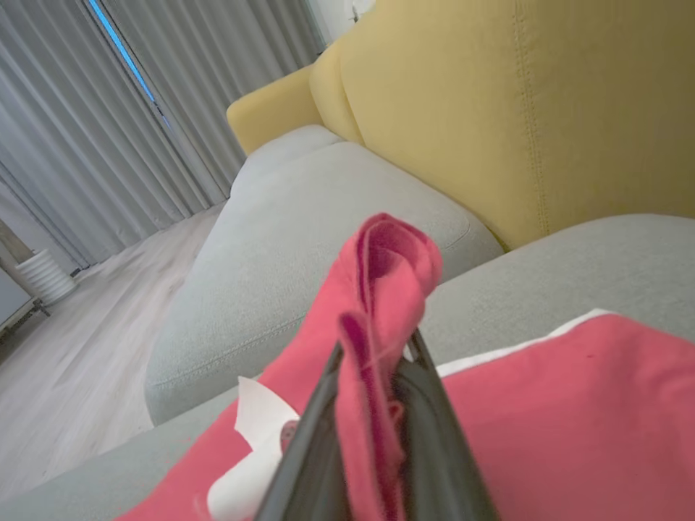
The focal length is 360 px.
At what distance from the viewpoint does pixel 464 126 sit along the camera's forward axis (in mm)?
493

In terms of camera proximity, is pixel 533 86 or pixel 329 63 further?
pixel 329 63

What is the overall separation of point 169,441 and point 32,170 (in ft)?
12.737

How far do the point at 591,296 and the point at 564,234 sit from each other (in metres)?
0.129

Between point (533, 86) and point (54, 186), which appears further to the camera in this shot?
point (54, 186)

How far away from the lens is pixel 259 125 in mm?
2516

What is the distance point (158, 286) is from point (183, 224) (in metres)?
1.401

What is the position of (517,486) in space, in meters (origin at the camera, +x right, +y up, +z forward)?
(0.062, -0.083, 0.118)

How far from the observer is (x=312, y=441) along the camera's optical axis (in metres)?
0.063

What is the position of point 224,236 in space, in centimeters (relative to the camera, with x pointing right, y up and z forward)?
(-27.5, 5.1, 83.3)

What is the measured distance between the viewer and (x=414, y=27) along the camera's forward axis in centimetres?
54.0

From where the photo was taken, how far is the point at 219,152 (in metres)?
3.356

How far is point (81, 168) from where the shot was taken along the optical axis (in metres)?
3.224

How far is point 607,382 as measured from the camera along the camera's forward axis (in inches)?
5.48

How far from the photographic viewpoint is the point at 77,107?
3.067m

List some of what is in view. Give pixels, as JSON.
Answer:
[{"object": "garment", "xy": [376, 289]}]

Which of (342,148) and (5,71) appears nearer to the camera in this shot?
(342,148)

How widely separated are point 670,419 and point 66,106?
397.7 centimetres
